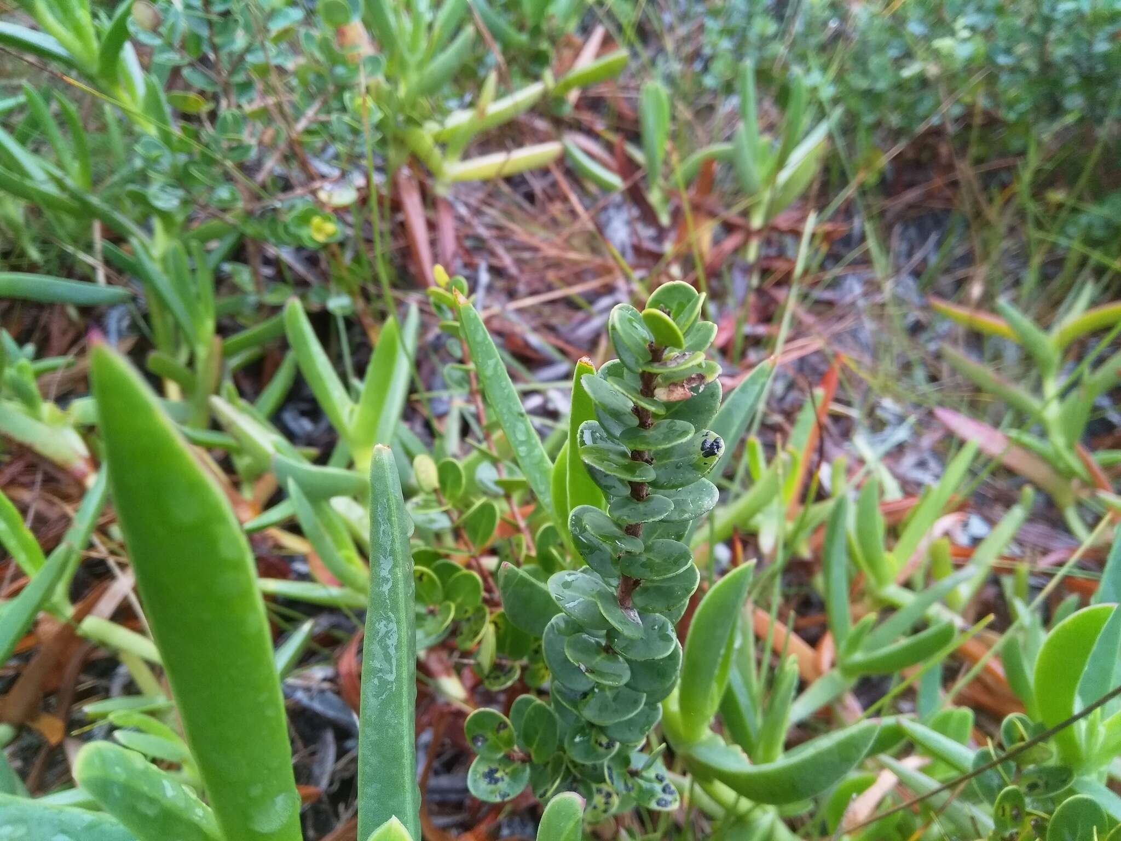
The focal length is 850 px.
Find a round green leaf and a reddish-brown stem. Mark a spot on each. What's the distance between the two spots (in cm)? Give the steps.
Round green leaf: pixel (657, 435), depth ≈ 18.8 cm
Reddish-brown stem: pixel (647, 459), depth ≈ 19.7 cm
Difference in the image plane ≈ 0.6 cm
Depth difference = 19.7 - 18.8 = 0.9 cm
Distance = √(difference in the image plane² + depth difference²) = √(0.6² + 0.9²) = 1.1 cm
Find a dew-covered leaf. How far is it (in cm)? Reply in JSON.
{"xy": [559, 655], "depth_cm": 23.1}
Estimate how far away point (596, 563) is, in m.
0.215
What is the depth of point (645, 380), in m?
0.188
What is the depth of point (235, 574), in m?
0.157
